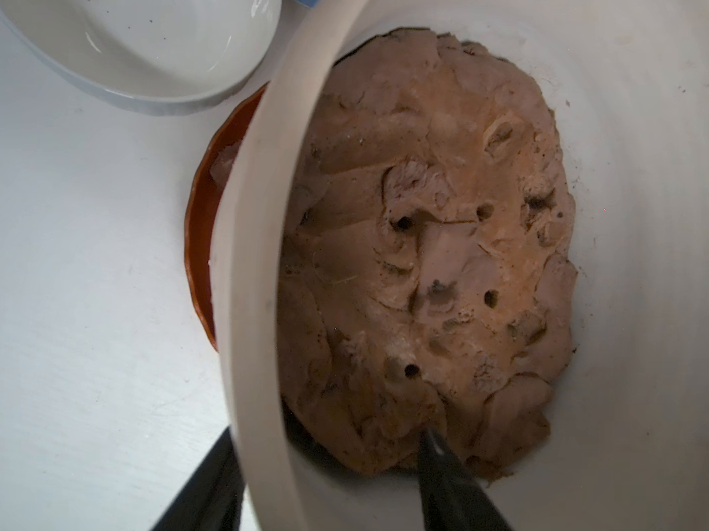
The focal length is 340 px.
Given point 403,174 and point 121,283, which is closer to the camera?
point 403,174

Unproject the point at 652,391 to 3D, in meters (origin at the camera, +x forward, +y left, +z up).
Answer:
(0.156, -0.128, -0.051)

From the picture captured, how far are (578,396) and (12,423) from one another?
11.38 inches

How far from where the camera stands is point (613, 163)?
0.151 meters

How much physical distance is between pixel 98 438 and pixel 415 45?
0.807 feet

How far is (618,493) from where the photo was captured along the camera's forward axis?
0.148 meters

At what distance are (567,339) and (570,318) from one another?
10mm

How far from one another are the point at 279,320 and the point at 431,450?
0.200 feet

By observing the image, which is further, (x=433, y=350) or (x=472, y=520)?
(x=433, y=350)

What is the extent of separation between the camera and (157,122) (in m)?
0.189

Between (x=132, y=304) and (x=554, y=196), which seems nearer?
(x=554, y=196)

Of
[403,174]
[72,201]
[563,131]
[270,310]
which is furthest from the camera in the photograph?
[72,201]

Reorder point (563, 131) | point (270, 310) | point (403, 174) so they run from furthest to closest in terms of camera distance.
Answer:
point (563, 131) > point (403, 174) > point (270, 310)

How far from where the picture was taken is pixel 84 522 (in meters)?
0.188

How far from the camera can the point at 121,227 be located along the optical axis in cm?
18.6

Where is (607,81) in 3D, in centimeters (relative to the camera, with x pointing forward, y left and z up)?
(13.3, -9.7, 6.6)

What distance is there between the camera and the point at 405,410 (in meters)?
0.138

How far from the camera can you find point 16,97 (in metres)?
0.161

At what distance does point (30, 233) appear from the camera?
16.8 centimetres

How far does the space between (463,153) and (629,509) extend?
0.479ft

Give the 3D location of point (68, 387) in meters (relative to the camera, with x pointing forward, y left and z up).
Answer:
(0.181, 0.158, -0.063)

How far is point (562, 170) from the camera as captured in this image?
15.7 cm

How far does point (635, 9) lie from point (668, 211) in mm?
77
